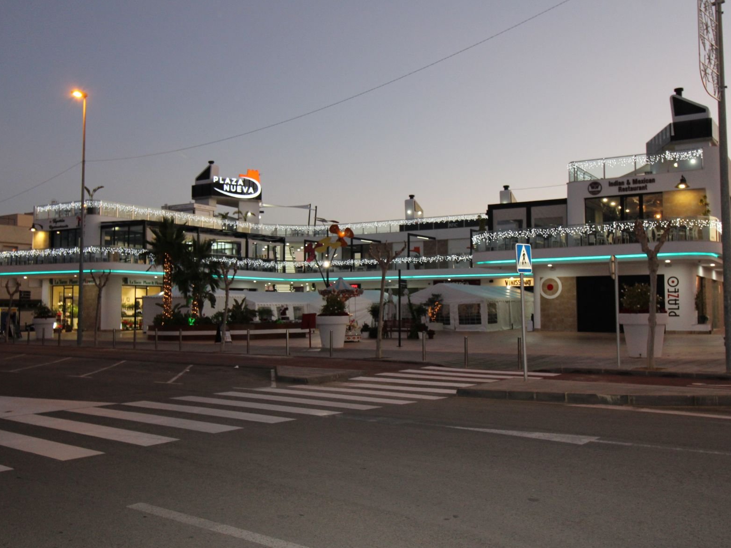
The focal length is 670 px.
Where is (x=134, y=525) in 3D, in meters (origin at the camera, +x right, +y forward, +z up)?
(-1.72, 4.99, -1.87)

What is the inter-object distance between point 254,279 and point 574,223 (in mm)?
28500

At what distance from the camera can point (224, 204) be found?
2900 inches

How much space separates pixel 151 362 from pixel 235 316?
46.9 feet

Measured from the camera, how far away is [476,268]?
47660 mm

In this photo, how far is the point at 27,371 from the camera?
18.6 m

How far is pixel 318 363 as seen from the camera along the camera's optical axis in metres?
19.9

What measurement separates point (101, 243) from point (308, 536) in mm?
48525

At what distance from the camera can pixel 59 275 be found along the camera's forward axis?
4769 centimetres

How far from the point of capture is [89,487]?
6.08 metres

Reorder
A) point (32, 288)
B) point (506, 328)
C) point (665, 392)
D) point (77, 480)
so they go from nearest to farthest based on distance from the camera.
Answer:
1. point (77, 480)
2. point (665, 392)
3. point (506, 328)
4. point (32, 288)

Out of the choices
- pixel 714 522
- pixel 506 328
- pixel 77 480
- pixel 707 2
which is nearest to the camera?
pixel 714 522

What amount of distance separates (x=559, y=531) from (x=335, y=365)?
14.6m

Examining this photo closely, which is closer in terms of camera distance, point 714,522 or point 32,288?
point 714,522

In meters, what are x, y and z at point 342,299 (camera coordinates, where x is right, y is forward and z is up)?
(-0.94, 27.91, -1.05)

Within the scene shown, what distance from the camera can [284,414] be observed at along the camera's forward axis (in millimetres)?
10410

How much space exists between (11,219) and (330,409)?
224ft

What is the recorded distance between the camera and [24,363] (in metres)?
21.5

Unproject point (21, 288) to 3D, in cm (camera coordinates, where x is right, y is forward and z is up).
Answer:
(-3116, 6080, -132)

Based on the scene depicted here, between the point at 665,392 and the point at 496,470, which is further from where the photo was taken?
the point at 665,392

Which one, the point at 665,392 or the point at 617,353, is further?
the point at 617,353

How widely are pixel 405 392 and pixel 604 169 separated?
84.1 feet

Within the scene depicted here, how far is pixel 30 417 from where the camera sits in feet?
33.1
